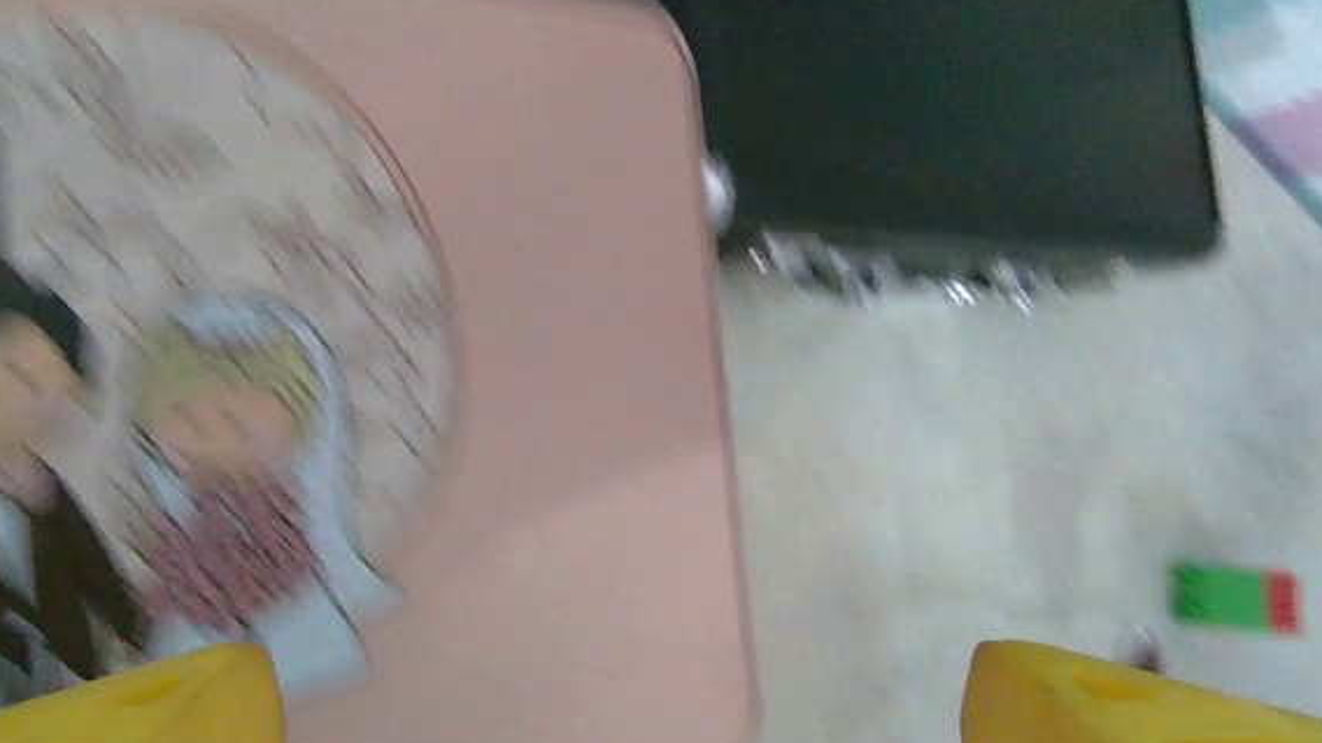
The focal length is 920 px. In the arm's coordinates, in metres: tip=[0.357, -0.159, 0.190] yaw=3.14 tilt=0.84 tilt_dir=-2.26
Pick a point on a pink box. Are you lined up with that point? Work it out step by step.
Pink box: at (580, 369)
Spot straight below the gripper: (339, 611)
Gap right in the image ≈ 0.048 m
Gap up in the image ≈ 0.046 m
Image right, in the arm's axes = (cos(yaw), sin(yaw)) = (cos(3.14), sin(3.14)) = (-1.000, 0.002)
Image up, in the arm's axes = (-sin(yaw), cos(yaw)) = (-0.002, -1.000)
Move = gap right × image right + gap up × image up = 0.048 × (-1.000, 0.002) + 0.046 × (-0.002, -1.000) = (-0.048, -0.046) m
Goal = tip + move = (0.357, -0.159) + (-0.048, -0.046) = (0.309, -0.205) m
Length of the move = √((-0.048)² + (-0.046)²) = 0.066 m
Lined up (within 0.02 m)? 0.066 ≥ 0.02, so no
